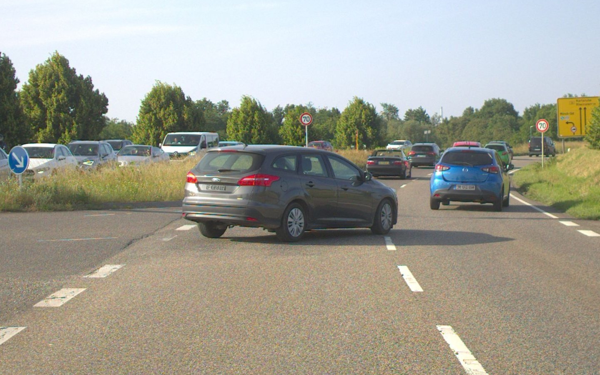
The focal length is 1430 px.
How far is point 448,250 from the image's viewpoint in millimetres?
20950

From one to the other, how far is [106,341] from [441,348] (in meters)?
2.57

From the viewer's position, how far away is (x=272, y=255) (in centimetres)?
1956

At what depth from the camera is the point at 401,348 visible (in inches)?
425

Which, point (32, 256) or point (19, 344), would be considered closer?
point (19, 344)

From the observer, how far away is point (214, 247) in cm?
2106

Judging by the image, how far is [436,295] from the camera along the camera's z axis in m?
14.6

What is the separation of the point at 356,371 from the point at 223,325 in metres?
2.64

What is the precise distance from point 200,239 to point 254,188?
1.86 meters

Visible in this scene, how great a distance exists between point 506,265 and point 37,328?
8.33 meters

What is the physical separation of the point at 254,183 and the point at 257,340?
398 inches

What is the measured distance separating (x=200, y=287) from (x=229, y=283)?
0.53 metres

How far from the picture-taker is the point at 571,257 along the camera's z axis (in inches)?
790

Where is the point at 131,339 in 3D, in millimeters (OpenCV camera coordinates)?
(-1327, 1186, 11237)

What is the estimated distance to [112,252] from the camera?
1991cm

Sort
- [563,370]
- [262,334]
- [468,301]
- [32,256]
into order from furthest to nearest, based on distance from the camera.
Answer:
1. [32,256]
2. [468,301]
3. [262,334]
4. [563,370]

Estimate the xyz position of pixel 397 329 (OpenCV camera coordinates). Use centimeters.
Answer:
(81, 117, 1190)

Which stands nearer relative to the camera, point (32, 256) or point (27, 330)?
point (27, 330)

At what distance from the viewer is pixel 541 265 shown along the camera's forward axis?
1844 centimetres

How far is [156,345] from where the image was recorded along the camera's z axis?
10843 mm

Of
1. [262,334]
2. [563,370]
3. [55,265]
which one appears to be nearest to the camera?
[563,370]

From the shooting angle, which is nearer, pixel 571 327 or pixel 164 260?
pixel 571 327

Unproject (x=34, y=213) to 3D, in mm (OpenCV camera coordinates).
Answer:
(-5427, 538, 29246)
